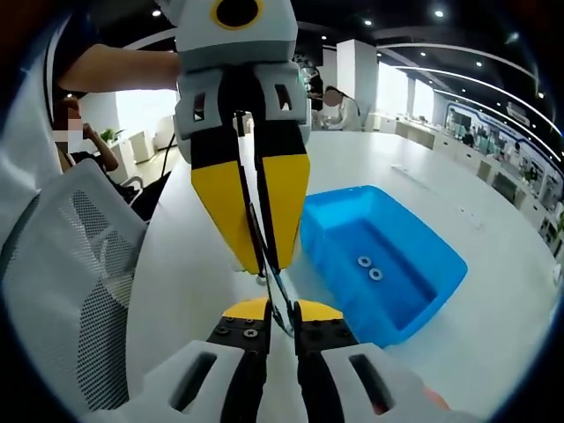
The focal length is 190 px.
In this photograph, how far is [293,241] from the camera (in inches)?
2.88

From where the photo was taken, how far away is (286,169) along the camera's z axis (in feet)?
0.247

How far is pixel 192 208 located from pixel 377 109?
4.803 meters

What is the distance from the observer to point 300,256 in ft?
0.663

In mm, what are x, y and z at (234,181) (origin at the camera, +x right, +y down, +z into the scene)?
(-19, -13, 71)

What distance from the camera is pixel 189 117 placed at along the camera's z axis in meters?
0.078

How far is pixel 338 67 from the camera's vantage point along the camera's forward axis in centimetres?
312.2

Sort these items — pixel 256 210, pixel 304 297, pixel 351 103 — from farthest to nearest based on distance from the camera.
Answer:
pixel 351 103 → pixel 256 210 → pixel 304 297

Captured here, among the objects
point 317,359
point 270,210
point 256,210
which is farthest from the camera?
point 256,210

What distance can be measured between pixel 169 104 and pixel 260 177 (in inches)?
178.83

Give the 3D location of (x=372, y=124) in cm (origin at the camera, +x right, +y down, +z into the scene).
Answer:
(193.4, -199.1, 340.2)

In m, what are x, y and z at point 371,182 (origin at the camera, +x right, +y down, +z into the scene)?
(0.181, -0.068, 0.353)

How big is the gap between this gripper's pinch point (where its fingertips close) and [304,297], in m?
0.040

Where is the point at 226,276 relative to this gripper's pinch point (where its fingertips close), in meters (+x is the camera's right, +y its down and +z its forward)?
(-0.062, 0.001, 0.054)

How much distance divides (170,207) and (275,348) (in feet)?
0.916

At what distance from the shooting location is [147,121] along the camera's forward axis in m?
2.970

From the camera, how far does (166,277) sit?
171 millimetres

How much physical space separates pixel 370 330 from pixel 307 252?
10.9 cm

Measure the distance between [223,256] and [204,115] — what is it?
15.8 centimetres

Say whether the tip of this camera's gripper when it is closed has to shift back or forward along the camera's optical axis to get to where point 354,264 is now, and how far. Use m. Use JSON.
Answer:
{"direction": "forward", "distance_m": 0.060}

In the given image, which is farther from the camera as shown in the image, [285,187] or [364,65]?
[364,65]

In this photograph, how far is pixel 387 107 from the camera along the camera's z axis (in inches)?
141.03

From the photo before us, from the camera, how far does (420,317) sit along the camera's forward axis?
0.276ft

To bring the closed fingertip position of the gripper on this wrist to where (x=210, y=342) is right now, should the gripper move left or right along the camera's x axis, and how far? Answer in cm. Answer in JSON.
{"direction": "left", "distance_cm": 3.3}

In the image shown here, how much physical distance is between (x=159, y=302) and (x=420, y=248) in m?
0.282

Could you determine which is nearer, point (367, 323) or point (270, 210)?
point (270, 210)

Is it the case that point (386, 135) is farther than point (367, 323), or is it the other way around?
point (386, 135)
